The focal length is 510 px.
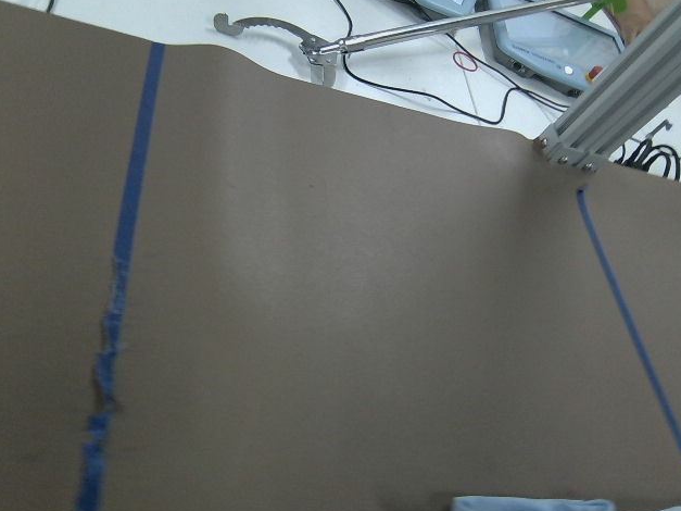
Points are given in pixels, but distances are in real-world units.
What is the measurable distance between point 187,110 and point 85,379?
207 mm

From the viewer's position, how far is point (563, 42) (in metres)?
0.876

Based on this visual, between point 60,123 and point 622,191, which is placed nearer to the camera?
point 60,123

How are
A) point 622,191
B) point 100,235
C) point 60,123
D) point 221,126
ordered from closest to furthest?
point 100,235
point 60,123
point 221,126
point 622,191

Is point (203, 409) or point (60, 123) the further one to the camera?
point (60, 123)

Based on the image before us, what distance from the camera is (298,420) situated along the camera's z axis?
0.283m

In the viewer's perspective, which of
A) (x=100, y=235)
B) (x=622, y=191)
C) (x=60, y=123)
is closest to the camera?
(x=100, y=235)

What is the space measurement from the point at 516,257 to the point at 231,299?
0.790ft

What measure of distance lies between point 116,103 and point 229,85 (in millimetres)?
88

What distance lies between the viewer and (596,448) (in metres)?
0.345

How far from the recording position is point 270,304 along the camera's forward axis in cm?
31.5

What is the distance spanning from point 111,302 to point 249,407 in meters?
0.096

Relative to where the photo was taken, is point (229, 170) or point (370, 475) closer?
point (370, 475)

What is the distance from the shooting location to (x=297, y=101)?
420mm

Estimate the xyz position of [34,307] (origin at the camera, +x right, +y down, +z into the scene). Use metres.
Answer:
(-0.161, 0.027, 0.265)

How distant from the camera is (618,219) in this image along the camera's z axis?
1.644ft

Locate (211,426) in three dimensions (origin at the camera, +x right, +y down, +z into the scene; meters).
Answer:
(-0.068, 0.090, 0.265)

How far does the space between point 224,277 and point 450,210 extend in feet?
0.659

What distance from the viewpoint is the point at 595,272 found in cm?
44.5

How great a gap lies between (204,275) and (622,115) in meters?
0.396

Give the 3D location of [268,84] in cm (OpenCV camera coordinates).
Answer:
(-5.9, -14.1, 41.8)

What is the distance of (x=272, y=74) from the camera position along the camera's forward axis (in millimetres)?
426

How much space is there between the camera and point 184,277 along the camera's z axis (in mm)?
303
